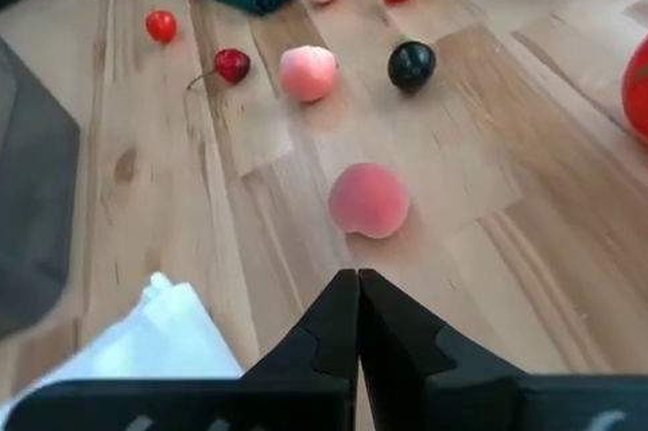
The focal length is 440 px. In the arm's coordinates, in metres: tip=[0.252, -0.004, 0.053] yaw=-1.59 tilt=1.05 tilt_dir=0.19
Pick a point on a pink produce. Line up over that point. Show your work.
Pink produce: at (368, 198)
Going straight down, the gripper lands at: (408, 367)
Error right in the image ≈ -0.004 m
Error up in the image ≈ 0.061 m
Image right, in the arm's axes = (cos(yaw), sin(yaw)) = (cos(-1.59), sin(-1.59)) = (-0.019, -1.000)
Image up, in the arm's axes = (-sin(yaw), cos(yaw)) = (1.000, -0.019)
Move = error right * image right + error up * image up = -0.004 * (-0.019, -1.000) + 0.061 * (1.000, -0.019) = (0.061, 0.003) m
New position = tip + move = (0.252, -0.004) + (0.061, 0.003) = (0.313, -0.001) m
Length of the move = sqrt(0.061^2 + 0.003^2) = 0.061 m
Lined up before the move (within 0.02 m)? 0.061 >= 0.02, so no
